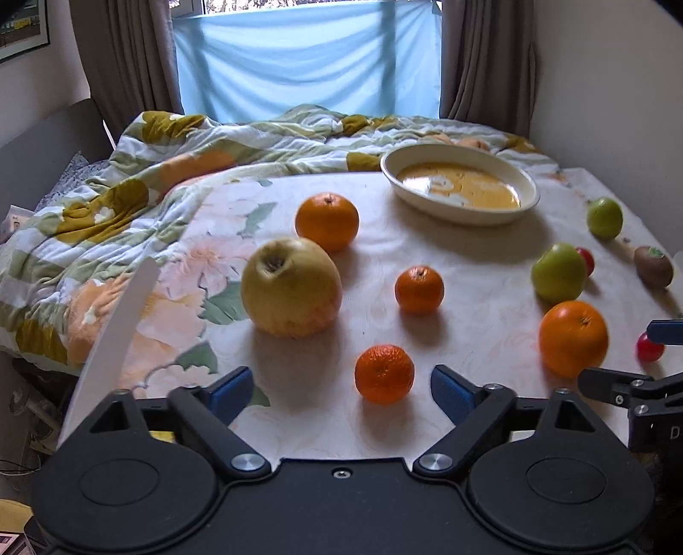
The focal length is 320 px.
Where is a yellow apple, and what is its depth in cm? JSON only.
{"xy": [290, 278], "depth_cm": 19.2}
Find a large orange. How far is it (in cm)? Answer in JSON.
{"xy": [572, 332], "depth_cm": 16.9}
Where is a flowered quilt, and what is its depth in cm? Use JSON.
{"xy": [148, 205], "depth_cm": 78.4}
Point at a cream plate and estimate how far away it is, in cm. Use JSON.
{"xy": [411, 155], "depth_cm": 40.1}
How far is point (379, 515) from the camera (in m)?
0.047
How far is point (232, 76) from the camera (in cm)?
121.3
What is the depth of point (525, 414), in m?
0.082
